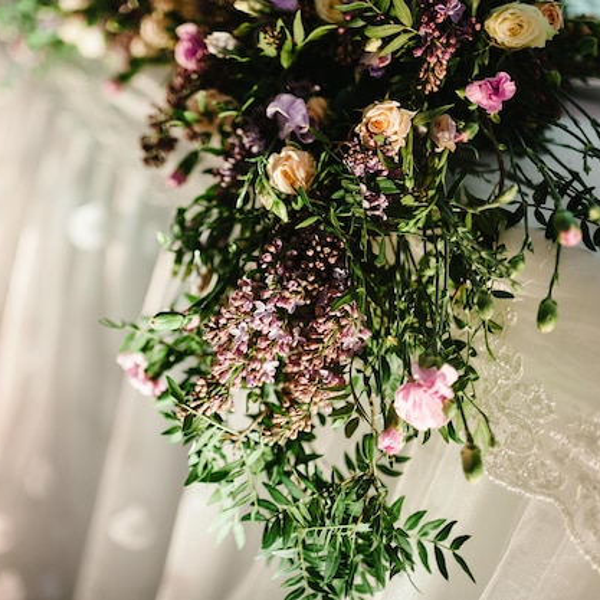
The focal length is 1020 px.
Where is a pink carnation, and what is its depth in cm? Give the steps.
Location: (426, 397)
Opposite edges: (409, 422), (448, 364)
Size in pixels = √((448 - 409)² + (422 - 364)²) = 70 px
Real size ≈ 4.7 cm
Distance from the camera = focal length · real size / size in pixels = 1020 · 4.7 / 70 = 68.5 cm
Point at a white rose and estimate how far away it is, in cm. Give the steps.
Location: (384, 125)
Opposite edges: (356, 130), (412, 120)
Size in pixels = √((412 - 356)² + (130 - 120)²) = 57 px
Real size ≈ 4.1 cm
Distance from the camera = focal length · real size / size in pixels = 1020 · 4.1 / 57 = 73.4 cm
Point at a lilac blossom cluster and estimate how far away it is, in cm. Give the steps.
Location: (287, 333)
Opposite edges: (264, 436), (318, 229)
Size in pixels = √((318 - 264)² + (436 - 229)²) = 214 px
Real size ≈ 16.5 cm
Distance from the camera = focal length · real size / size in pixels = 1020 · 16.5 / 214 = 78.6 cm
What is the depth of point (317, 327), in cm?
76.9
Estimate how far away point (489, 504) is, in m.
0.850
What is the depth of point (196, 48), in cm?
93.4
